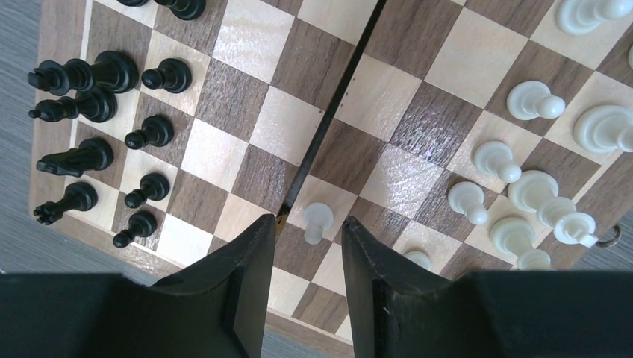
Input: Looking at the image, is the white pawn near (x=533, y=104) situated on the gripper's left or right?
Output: right
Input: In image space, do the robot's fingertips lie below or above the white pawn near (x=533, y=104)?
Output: below
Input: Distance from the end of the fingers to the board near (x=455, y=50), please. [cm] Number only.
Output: 9.7
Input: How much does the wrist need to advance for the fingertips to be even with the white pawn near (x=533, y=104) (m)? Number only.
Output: 0.023
